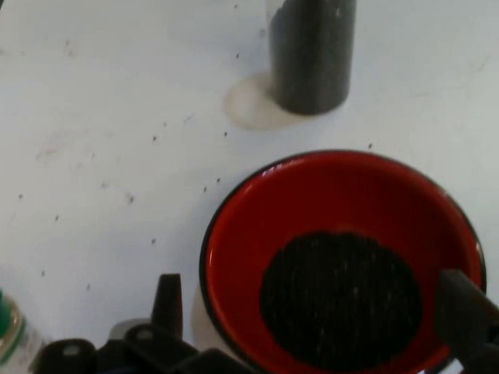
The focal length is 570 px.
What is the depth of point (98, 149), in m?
0.486
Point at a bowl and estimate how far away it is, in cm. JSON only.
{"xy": [340, 261], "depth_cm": 37.2}
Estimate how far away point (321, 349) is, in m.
0.344
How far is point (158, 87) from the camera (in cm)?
51.6
